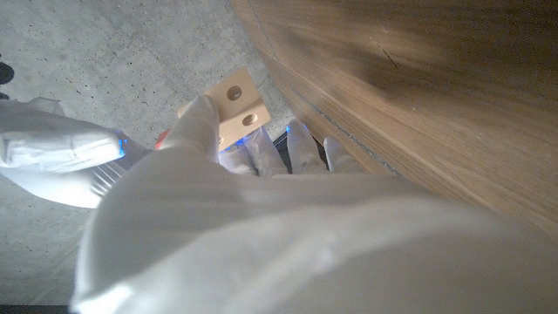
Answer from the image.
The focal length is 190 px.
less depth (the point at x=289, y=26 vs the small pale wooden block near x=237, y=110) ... The small pale wooden block near x=237, y=110
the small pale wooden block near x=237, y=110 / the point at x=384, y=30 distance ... 0.131 m
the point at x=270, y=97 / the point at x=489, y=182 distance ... 0.733 m
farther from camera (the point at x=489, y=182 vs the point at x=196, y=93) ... The point at x=196, y=93
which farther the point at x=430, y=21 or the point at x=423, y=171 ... The point at x=423, y=171
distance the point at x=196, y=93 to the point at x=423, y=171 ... 0.693 m
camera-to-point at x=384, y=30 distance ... 0.155 m
